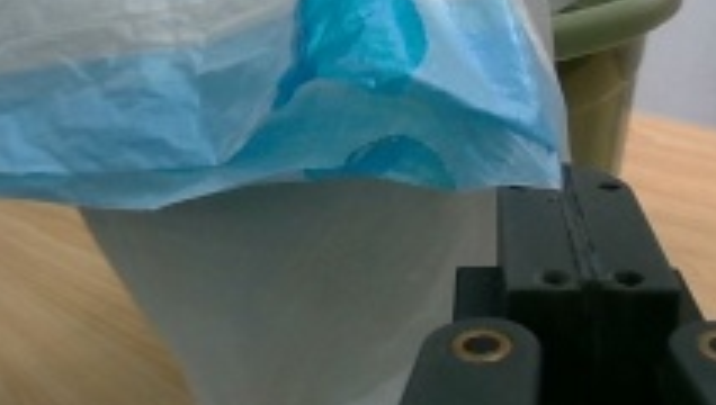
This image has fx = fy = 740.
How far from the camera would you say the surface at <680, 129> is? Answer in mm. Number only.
586
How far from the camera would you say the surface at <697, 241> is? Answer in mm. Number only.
433
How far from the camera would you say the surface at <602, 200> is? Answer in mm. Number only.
102
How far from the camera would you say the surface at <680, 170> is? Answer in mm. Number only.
520
